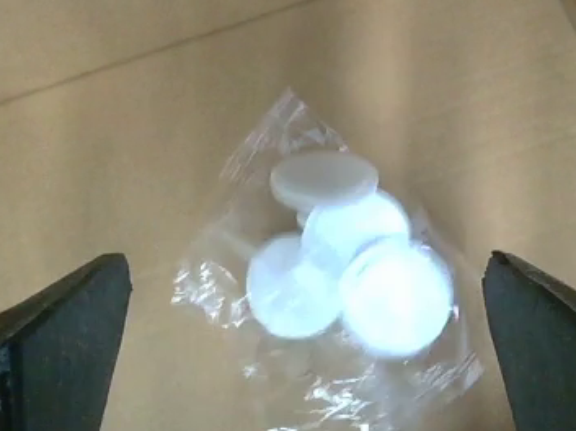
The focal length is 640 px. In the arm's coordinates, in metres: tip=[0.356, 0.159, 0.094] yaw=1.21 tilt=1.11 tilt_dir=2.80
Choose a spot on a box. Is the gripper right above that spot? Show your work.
Box: at (61, 0)
Spot straight below the gripper: (311, 292)
Offset right in the image ≈ -0.074 m
Offset up in the image ≈ 0.085 m
Image right, in the arm's axes = (cos(yaw), sin(yaw)) = (cos(1.21), sin(1.21)) = (0.353, 0.936)
Image up, in the arm's axes = (-sin(yaw), cos(yaw)) = (-0.936, 0.353)
Move = offset right × image right + offset up × image up = -0.074 × (0.353, 0.936) + 0.085 × (-0.936, 0.353) = (-0.106, -0.039) m
Goal = tip + move = (0.356, 0.159) + (-0.106, -0.039) = (0.250, 0.120) m
Distance to move = √((-0.106)² + (-0.039)²) = 0.113 m
Lined up (within 0.02 m)? 0.113 ≥ 0.02, so no
